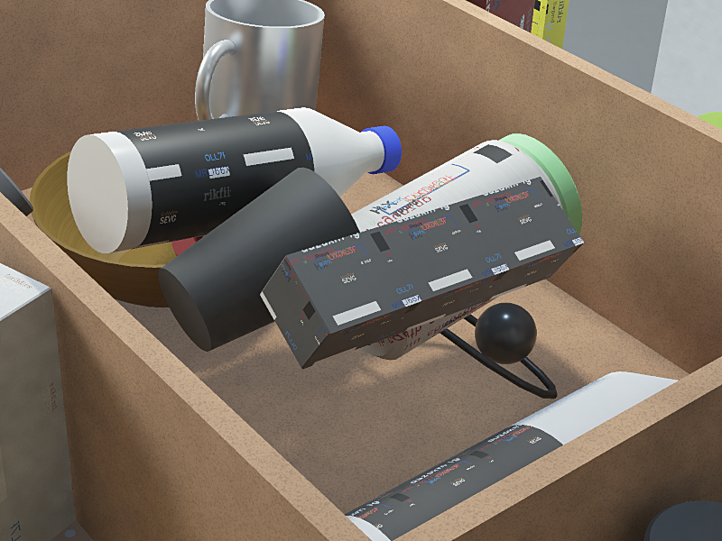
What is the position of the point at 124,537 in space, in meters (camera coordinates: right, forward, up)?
(-0.124, 0.708, -0.140)

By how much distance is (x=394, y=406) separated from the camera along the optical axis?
2.792ft

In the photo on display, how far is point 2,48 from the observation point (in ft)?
3.194

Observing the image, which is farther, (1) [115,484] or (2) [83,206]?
(2) [83,206]

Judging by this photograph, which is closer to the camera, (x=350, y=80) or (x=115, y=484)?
(x=115, y=484)

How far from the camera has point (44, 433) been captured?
2.321 feet

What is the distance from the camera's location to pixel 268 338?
903 mm

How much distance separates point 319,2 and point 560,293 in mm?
314

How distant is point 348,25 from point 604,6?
2544mm

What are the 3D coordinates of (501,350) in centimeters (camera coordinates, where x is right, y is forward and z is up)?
(8.8, 85.4, -5.0)

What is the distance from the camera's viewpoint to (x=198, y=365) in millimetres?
876

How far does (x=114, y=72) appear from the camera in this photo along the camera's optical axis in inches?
41.16

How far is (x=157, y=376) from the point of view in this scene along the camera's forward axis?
0.604 metres

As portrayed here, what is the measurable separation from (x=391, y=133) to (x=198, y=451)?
0.335 metres

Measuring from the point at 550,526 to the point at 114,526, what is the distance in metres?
0.254

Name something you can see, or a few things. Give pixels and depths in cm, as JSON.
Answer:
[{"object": "bottle", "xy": [208, 171], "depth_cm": 75.8}, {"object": "mug", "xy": [259, 57], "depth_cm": 93.0}]

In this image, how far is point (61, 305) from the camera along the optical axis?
0.669 meters

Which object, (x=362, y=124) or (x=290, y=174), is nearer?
(x=290, y=174)
